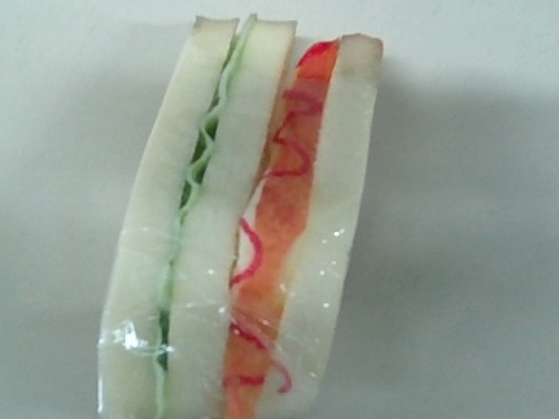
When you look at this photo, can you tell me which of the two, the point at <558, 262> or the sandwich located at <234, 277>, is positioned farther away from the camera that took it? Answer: The point at <558, 262> is further.
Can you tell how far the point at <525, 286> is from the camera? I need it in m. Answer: The depth is 0.212 m.
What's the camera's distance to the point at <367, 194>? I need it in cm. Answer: Close to 19.9 cm.
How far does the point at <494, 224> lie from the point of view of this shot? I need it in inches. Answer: Roughly 8.0 in from the viewpoint.
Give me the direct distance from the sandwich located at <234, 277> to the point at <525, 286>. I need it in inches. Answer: Just about 5.3 in.
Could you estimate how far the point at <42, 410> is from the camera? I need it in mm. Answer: About 229 mm from the camera.
